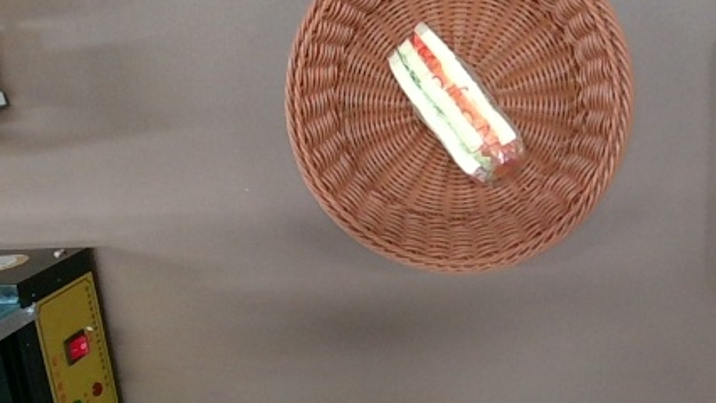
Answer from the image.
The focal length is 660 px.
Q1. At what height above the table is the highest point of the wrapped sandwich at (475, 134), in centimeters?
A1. 12.9

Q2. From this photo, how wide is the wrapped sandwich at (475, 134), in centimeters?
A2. 5.1

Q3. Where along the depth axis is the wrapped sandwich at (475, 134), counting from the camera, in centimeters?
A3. 49.3

